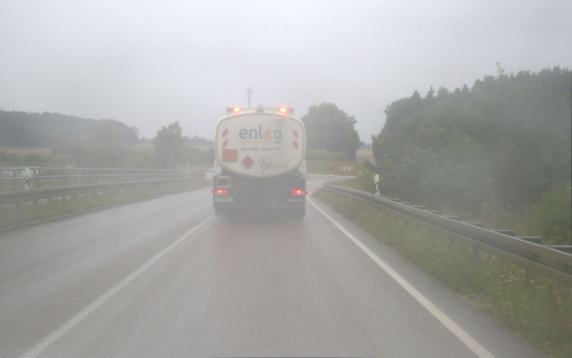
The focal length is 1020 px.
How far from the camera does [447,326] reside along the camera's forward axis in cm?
964

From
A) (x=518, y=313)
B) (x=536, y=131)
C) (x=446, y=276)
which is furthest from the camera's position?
(x=536, y=131)

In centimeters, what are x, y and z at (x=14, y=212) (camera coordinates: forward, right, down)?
(2511, -664, 91)

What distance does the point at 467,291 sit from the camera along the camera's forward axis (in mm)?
12595

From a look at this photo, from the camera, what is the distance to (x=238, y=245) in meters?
26.3

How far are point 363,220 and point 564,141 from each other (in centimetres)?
975

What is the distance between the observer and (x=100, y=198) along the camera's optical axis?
111ft

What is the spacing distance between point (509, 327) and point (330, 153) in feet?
55.4

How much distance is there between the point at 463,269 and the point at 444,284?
4.62 ft

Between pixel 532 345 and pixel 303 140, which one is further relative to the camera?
pixel 303 140

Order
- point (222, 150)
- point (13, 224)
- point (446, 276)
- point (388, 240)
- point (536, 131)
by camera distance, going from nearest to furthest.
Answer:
point (446, 276) < point (388, 240) < point (13, 224) < point (222, 150) < point (536, 131)

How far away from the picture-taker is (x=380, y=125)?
25937 millimetres

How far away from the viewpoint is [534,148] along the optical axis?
3280 cm

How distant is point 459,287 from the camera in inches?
499

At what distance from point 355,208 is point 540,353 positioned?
72.1 ft

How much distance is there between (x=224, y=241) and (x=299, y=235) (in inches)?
76.3

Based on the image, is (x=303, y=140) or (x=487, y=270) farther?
(x=303, y=140)

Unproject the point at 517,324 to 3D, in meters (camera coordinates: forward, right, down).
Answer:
(9.63, 2.20, 1.39)

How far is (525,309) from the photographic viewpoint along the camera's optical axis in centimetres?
1073

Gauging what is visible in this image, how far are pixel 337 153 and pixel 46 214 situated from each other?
25.1 ft

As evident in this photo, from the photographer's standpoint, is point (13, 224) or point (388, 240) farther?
point (13, 224)

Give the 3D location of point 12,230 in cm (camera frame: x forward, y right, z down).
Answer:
(2198, -584, 117)

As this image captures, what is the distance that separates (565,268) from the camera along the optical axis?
9.23m
